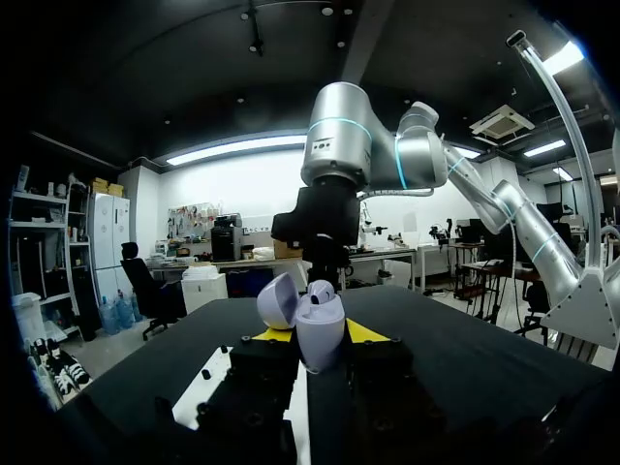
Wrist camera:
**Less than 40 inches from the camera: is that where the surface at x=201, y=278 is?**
no

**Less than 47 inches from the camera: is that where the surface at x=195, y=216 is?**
no

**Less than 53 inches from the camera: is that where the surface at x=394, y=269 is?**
no

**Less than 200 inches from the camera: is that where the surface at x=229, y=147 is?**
yes

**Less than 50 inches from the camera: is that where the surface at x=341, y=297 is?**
yes

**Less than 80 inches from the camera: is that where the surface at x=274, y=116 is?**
no

